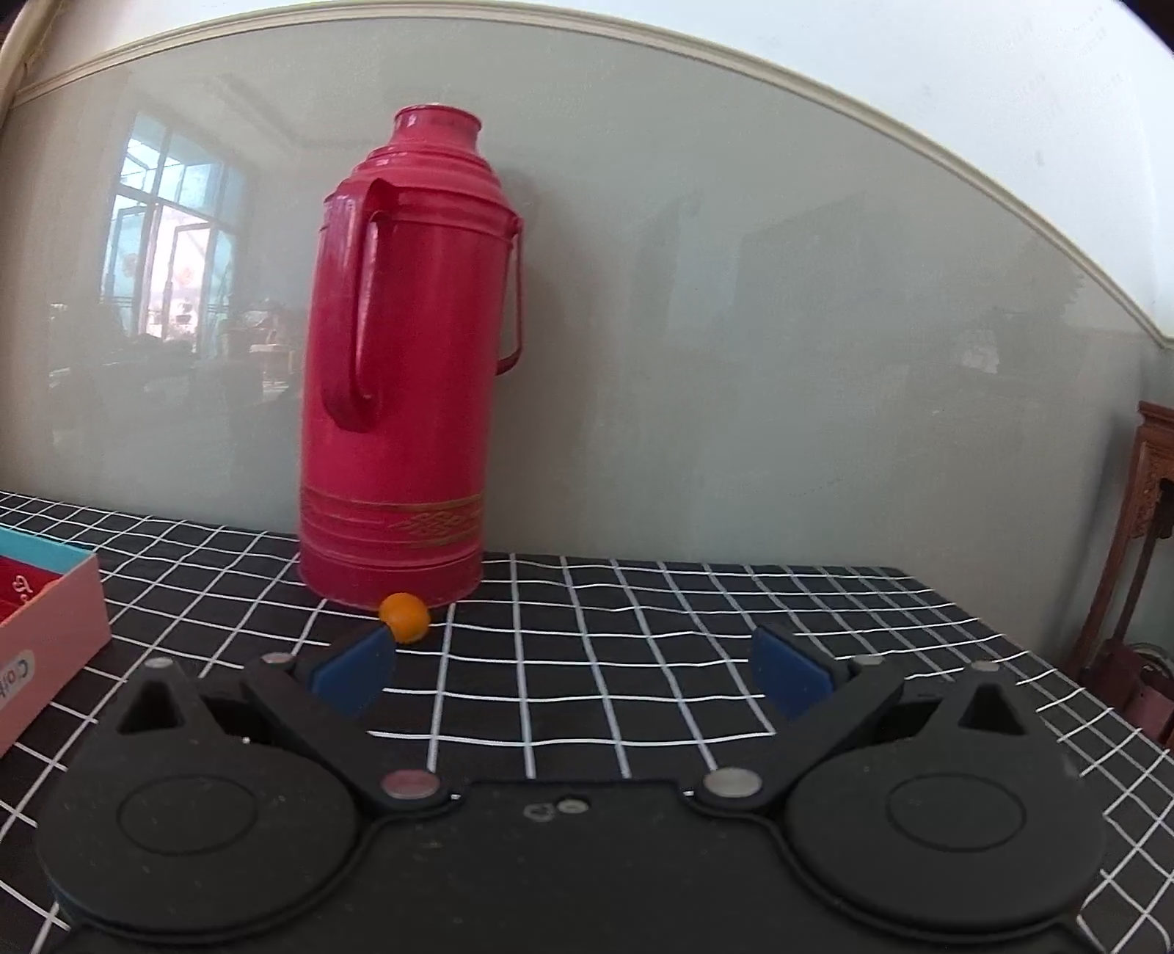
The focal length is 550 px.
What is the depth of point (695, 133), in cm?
43.6
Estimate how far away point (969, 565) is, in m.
0.62
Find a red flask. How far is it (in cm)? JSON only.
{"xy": [422, 227], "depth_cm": 29.3}
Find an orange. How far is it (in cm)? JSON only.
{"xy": [405, 614], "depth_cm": 30.9}
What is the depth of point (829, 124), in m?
0.45
